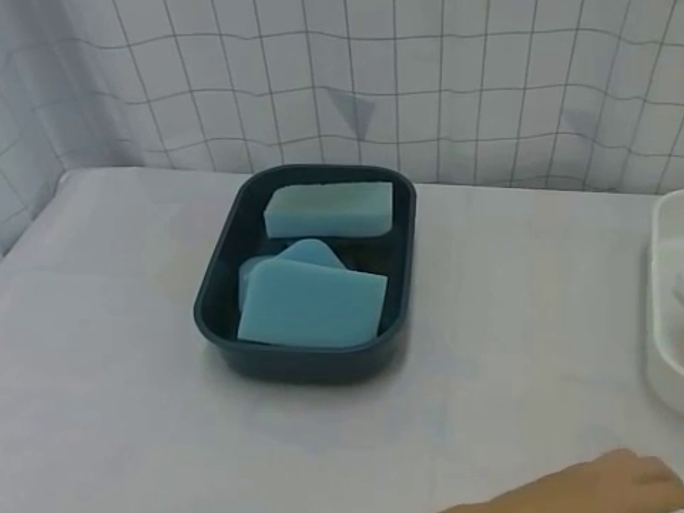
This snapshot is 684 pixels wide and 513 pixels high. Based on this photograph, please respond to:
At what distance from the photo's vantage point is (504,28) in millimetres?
645

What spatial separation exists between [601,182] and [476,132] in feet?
0.527

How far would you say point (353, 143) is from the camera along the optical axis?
0.752 m

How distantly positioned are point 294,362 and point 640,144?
0.444m

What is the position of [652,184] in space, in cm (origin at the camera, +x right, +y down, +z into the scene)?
(34.3, -8.9, 72.8)

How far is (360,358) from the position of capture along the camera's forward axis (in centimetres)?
55.8

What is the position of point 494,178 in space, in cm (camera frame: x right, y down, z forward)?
(17.7, -10.0, 77.7)

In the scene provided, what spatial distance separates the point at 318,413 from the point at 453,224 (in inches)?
10.87

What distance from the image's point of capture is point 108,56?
0.690 meters

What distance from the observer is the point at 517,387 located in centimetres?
52.4

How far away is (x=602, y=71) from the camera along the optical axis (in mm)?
660

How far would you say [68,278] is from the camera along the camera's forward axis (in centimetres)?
64.6

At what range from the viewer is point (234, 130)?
0.750 meters

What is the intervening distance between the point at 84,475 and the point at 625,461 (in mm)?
360

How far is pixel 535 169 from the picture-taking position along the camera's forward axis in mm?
766

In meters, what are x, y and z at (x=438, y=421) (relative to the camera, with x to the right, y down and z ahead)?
(0.073, 0.137, 0.503)
